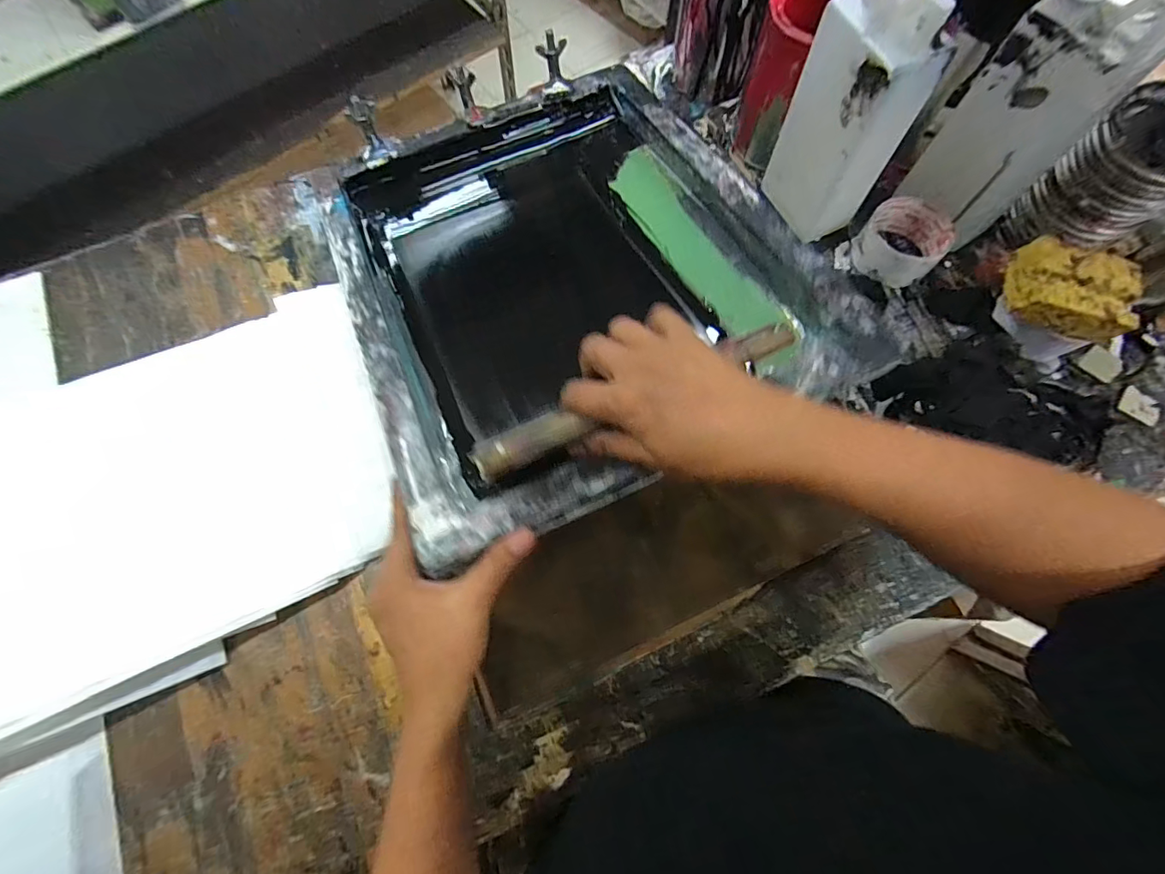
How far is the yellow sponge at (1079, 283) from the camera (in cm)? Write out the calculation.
Endpoints: (1001, 286), (1138, 321)
Actual size: about 12.9 cm
Size in pixels = sqrt((1138 - 1001)^2 + (321 - 286)^2) = 141 px
Focal length: about 490 px
Distance from the camera = focal length * actual size / size in pixels = 490 * 12.9 / 141 = 44.8 cm
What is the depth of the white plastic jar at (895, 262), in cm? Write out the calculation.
Endpoints: (930, 206), (871, 278)
Actual size: about 9.9 cm
Size in pixels = sqrt((930 - 871)^2 + (278 - 206)^2) = 93 px
Distance from the camera = focal length * actual size / size in pixels = 490 * 9.9 / 93 = 52.2 cm
